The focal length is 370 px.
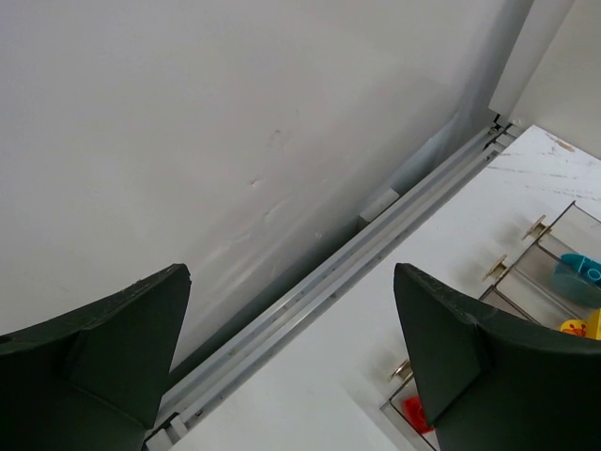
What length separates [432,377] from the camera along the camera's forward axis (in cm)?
10.3

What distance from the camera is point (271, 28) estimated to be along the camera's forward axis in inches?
9.34

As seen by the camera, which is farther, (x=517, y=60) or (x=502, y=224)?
(x=517, y=60)

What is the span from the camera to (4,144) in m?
0.169

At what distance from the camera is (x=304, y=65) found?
282 millimetres

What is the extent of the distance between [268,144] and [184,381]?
29.3cm

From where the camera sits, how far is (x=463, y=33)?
0.459 metres

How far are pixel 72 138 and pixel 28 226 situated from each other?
0.059 m

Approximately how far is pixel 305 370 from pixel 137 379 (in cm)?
31.5

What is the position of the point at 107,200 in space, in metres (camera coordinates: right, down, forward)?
(-0.124, -0.019, 0.231)

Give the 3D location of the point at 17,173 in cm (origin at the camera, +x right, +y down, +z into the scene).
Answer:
(-14.3, -2.9, 18.1)

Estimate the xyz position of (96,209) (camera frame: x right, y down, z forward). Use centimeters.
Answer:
(-13.0, -1.3, 22.9)

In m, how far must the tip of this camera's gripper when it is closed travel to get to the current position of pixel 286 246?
0.322

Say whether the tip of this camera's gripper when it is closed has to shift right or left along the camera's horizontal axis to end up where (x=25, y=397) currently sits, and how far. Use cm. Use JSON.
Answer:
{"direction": "left", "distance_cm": 4.2}

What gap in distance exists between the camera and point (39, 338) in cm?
7.5

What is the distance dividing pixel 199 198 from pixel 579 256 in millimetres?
414

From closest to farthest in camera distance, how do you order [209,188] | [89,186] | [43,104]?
[43,104] → [89,186] → [209,188]

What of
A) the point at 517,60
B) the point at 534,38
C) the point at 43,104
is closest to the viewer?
the point at 43,104

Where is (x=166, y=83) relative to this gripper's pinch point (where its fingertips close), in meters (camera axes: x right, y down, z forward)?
(-0.072, -0.101, 0.059)

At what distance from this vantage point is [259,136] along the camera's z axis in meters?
0.297

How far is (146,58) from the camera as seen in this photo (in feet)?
0.627

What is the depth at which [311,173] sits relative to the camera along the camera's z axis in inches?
15.63

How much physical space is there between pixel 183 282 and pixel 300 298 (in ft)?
1.074

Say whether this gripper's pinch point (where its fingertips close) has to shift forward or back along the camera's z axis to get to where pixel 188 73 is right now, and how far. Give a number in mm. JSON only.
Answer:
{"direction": "forward", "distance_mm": 65}

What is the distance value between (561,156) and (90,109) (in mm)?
606

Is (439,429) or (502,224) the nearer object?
(439,429)

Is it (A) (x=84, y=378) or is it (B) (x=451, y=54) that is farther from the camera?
(B) (x=451, y=54)
